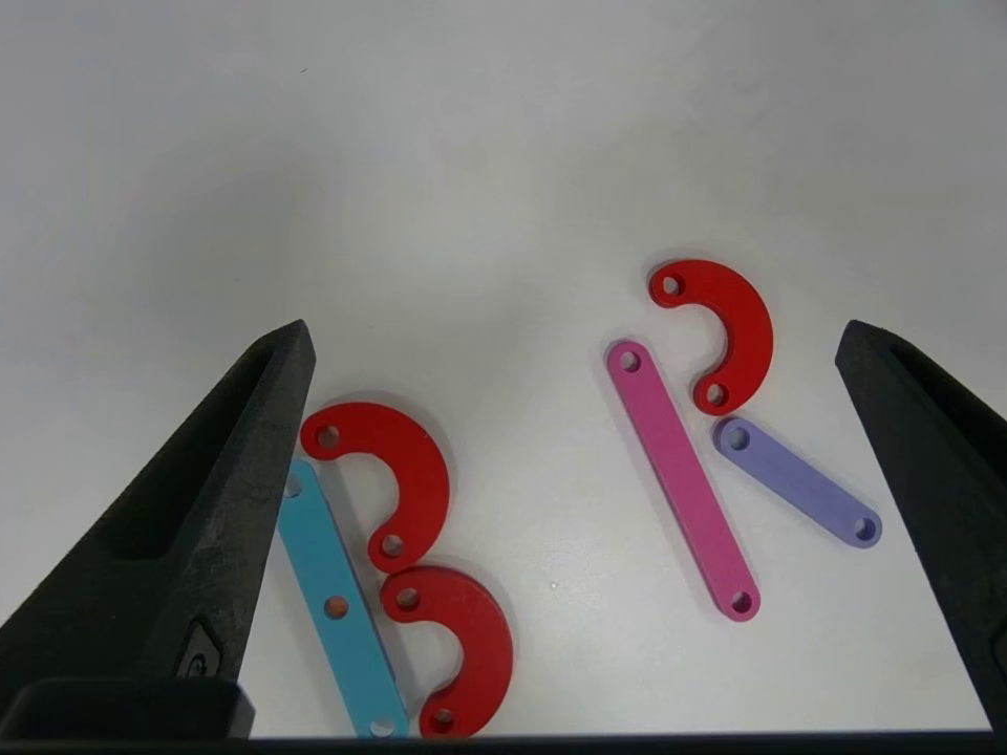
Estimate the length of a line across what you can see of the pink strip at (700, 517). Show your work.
Physical size ≈ 13.1 cm
Opposite edges: (620, 343), (747, 619)
Size in the image = √((747 - 620)² + (619 - 343)²) = 304 px
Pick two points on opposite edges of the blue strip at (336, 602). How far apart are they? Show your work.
Physical size ≈ 2.1 cm
Opposite edges: (309, 613), (361, 593)
Size in the image = √((361 - 309)² + (613 - 593)²) = 56 px
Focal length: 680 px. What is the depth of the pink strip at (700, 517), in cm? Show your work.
Depth = focal length × physical size / size in the image = 680 × 13.1 / 304 = 29.3 cm
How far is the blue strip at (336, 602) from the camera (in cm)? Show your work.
Depth = focal length × physical size / size in the image = 680 × 2.1 / 56 = 25.5 cm
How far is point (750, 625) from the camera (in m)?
0.294
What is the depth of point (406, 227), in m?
0.282
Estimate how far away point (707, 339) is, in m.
0.296
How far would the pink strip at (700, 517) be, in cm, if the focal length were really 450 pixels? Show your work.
Depth = focal length × physical size / size in the image = 450 × 13.1 / 304 = 19.4 cm
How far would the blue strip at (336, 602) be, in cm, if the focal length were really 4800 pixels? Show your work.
Depth = focal length × physical size / size in the image = 4800 × 2.1 / 56 = 180.0 cm
